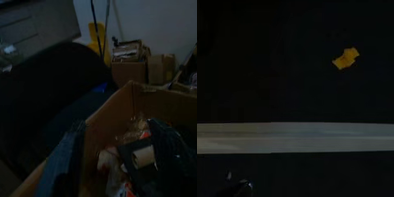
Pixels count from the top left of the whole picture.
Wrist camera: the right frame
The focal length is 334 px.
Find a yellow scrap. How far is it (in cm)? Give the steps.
Position in the image: (346, 58)
Edges: (336, 68), (356, 49)
Span in the image = sqrt((356 - 336)^2 + (68 - 49)^2) = 28 px
Real span ≈ 4.3 cm
Distance from the camera = focal length * real span / span in the image = 334 * 4.3 / 28 = 51.3 cm
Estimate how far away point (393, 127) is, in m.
0.610
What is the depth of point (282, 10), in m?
0.507
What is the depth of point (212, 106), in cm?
54.6
